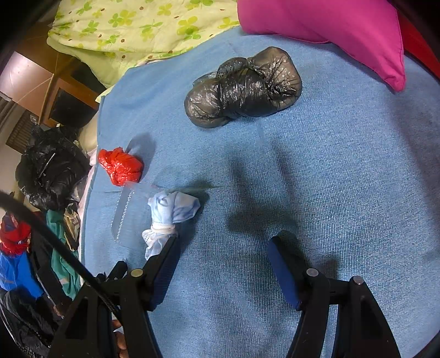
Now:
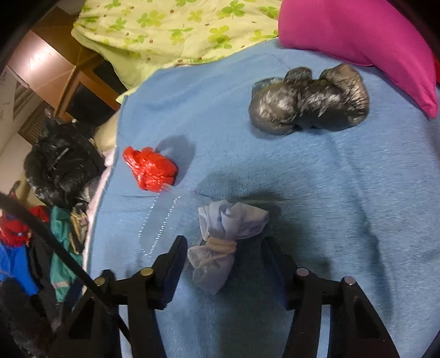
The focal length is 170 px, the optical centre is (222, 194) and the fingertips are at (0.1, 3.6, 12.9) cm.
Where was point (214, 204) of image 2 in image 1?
[155, 194]
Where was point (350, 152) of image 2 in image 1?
[278, 136]
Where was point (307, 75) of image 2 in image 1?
[240, 65]
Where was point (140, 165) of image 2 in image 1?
[112, 165]
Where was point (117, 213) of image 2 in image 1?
[100, 208]
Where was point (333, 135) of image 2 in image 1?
[263, 121]
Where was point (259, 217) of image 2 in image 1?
[189, 203]
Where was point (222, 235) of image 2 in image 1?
[160, 219]
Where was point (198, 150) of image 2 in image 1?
[158, 146]
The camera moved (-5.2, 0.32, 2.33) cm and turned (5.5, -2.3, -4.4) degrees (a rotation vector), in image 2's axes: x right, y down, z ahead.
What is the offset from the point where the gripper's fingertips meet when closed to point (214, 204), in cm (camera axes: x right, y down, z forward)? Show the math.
Same point in image 1: (155, 194)
Lens distortion: too large to triangulate
Depth by eye ≈ 13.2 cm
Right of the camera = (x − centre x) × depth ÷ focal length = (214 − 222) × 13.2 ÷ 170 = -0.6 cm
Down from the camera = (y − centre y) × depth ÷ focal length = (204 − 194) × 13.2 ÷ 170 = 0.8 cm
Offset = (right, down, depth) − fingertips = (-0.6, 0.8, 13.2) − (0.1, 3.6, 12.9) = (-0.7, -2.8, 0.3) cm
Between the fingers? no
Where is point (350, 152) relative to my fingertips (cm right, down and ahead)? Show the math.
Same point in image 1: (278, 136)
Lens distortion: too large to triangulate
Depth by eye ≈ 11.0 cm
Right of the camera ≈ 10.8 cm
Down from the camera ≈ -3.6 cm
Offset = (right, down, depth) − fingertips = (10.8, -3.6, 11.0) − (0.1, 3.6, 12.9) = (10.7, -7.2, -1.9) cm
Between the fingers? no
